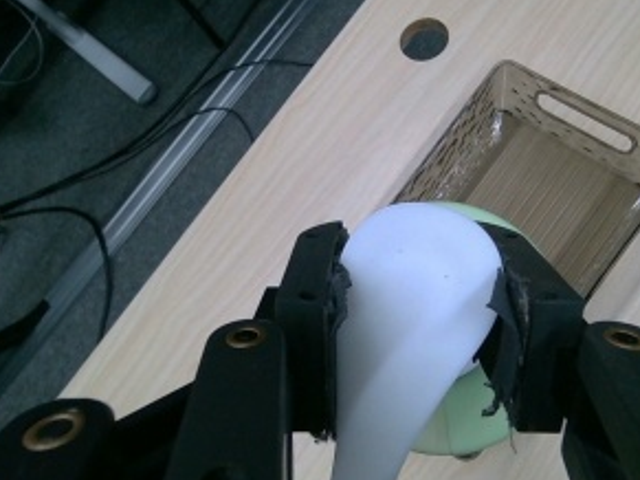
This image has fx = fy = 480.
Query: which of point <49, 210> and point <363, 304> does the camera see from farther away
Result: I think point <49, 210>.
Query: Can you tell how far point <333, 373> is from the camera? (Unit: mm)
Result: I'd say 83 mm.
Query: Tell me if point <520, 404> is farther away than point <249, 166>. Yes or no?
Result: No.
Query: Which one's nearer, point <190, 274> or point <456, 221>?
Result: Point <456, 221>, I think.
